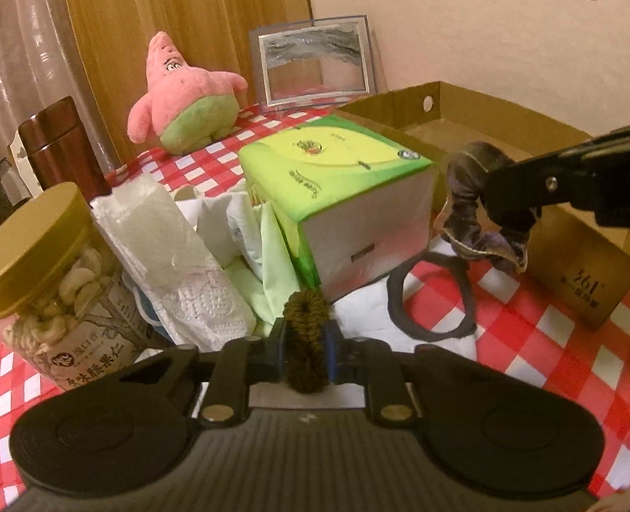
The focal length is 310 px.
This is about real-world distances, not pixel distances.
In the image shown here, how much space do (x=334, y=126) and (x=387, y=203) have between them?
98mm

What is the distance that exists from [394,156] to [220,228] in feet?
0.417

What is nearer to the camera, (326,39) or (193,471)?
(193,471)

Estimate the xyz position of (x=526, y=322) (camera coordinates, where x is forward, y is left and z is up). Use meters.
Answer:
(0.170, -0.146, -0.046)

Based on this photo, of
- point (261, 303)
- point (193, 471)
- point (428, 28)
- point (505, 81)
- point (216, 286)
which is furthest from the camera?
point (428, 28)

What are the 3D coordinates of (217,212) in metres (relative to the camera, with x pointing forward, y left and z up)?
(0.200, 0.066, 0.029)

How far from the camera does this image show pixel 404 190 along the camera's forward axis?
0.177m

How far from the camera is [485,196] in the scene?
5.07 inches

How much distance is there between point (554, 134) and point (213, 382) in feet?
1.397

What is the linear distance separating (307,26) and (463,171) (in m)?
0.498

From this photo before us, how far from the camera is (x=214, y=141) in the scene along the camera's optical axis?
48.0 centimetres

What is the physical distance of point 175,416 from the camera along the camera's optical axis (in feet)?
0.175

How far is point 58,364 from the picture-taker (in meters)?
0.110

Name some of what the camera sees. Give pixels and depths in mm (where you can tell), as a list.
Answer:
- checked worktop (539, 340): 158 mm
- fuzzy olive-brown knitted hair tie (306, 340)

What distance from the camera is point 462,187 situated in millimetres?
137

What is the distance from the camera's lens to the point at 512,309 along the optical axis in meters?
0.180

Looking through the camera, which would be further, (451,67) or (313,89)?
(313,89)

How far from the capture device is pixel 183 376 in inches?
2.90
